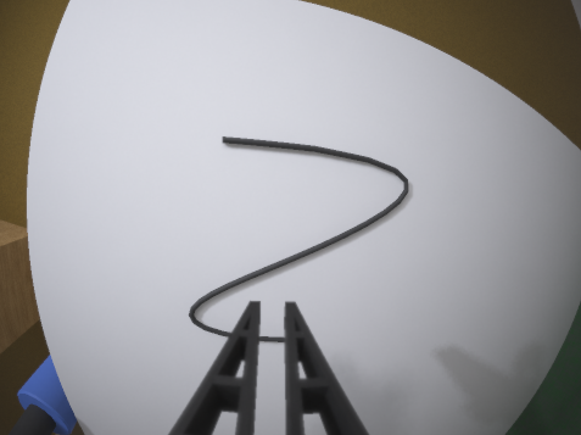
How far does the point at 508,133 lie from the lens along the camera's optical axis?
9.19 inches

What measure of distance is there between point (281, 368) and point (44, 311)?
0.796ft

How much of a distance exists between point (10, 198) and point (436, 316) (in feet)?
5.252

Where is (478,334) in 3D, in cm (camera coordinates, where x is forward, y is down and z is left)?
(28.2, 17.0, -26.1)

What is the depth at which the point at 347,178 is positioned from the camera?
7.91 inches

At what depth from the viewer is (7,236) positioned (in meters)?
0.650

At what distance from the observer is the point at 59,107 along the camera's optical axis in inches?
5.65

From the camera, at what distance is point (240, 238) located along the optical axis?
19.3 cm

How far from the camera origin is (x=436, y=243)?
0.231m

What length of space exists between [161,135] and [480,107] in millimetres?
311

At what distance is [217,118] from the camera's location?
0.174 m

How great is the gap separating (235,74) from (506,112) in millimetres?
311

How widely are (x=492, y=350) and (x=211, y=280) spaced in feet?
1.441

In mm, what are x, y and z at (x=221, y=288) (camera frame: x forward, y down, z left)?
(194, 55, 52)

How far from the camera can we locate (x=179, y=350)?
0.202m

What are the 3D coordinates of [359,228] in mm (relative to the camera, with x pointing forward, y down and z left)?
(206, 9, -55)

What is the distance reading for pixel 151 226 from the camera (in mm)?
179
